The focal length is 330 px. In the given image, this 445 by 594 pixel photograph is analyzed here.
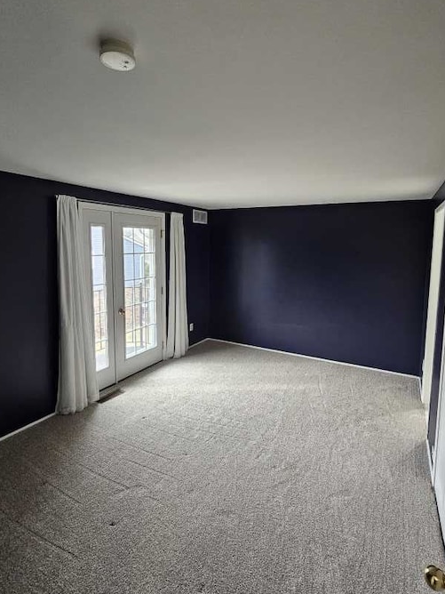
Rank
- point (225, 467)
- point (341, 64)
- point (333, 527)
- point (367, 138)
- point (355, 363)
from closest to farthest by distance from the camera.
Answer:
1. point (341, 64)
2. point (367, 138)
3. point (333, 527)
4. point (225, 467)
5. point (355, 363)

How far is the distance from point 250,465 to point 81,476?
1.24 metres

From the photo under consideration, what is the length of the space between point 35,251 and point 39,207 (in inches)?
16.0

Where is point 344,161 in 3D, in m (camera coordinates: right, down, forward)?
(0.83, -0.93, 2.17)

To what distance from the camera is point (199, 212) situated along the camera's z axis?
527 cm

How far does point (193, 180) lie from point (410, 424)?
120 inches

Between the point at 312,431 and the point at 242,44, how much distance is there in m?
3.00

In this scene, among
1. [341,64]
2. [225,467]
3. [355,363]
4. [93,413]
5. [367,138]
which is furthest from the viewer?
[355,363]

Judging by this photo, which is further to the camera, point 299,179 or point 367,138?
point 299,179

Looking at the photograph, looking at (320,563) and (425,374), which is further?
(425,374)

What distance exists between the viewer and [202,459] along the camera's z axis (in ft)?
8.78

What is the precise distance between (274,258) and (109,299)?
2.50m

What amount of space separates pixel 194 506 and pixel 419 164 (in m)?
2.76

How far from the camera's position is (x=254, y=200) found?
14.1 feet

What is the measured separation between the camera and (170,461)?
2.65 m

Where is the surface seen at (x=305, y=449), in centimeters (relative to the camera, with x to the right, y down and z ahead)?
(69, 125, 281)

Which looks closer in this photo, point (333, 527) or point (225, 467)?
point (333, 527)

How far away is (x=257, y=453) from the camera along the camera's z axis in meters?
2.76

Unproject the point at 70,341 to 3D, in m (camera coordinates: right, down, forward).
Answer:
(-1.49, 0.42, 3.27)

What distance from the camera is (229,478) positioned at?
2.46 m

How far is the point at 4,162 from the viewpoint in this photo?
92.2 inches

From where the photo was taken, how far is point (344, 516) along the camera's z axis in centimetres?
214

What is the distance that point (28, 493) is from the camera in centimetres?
232
